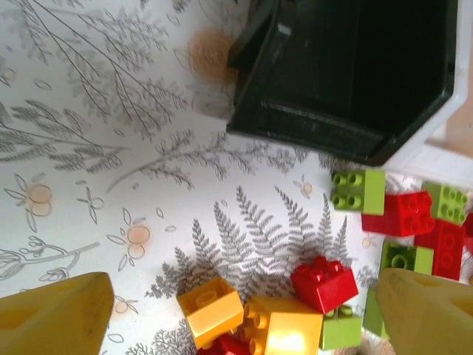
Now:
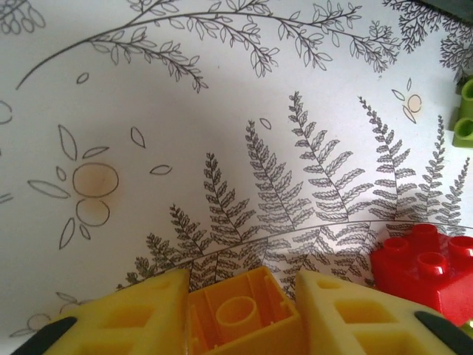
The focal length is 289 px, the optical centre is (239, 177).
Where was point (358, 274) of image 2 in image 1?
[284, 288]
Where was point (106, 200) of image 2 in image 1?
[143, 245]
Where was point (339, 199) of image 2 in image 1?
[268, 242]
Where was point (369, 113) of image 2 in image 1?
[281, 195]
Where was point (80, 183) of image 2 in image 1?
[131, 236]
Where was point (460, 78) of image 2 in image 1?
[332, 173]
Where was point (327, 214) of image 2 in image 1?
[262, 251]
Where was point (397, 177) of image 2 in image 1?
[302, 229]
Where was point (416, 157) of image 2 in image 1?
[312, 217]
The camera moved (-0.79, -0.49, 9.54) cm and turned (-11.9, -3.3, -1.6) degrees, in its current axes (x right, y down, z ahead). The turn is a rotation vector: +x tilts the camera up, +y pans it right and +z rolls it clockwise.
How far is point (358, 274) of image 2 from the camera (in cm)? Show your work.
In image 1: (284, 288)
Lens distortion: small
Without the rotation = (284, 288) rotated by (11.9, 3.3, 1.6) degrees = (296, 225)
Disparity in x = 296 − 358 = -62 px
Pixels from centre = 296 − 239 = 57 px
Depth = (focal length × move right − pixels from centre × move ahead) / disparity = (289 × (-0.79) − 57 × 9.54) / (-62) = (-228.31 − 543.78) / (-62) = -772.09 / (-62) = 12.5 cm
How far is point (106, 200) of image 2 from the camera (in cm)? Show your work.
In image 1: (143, 245)
Lens distortion: small
Without the rotation = (143, 245) rotated by (11.9, 3.3, 1.6) degrees = (162, 181)
Disparity in x = 162 − 106 = 56 px
Pixels from centre = 162 − 239 = -77 px
Depth = (focal length × move right − pixels from centre × move ahead) / disparity = (289 × (-0.79) − (-77) × 9.54) / 56 = (-228.31 − (-734.58)) / 56 = 506.27 / 56 = 9.0 cm
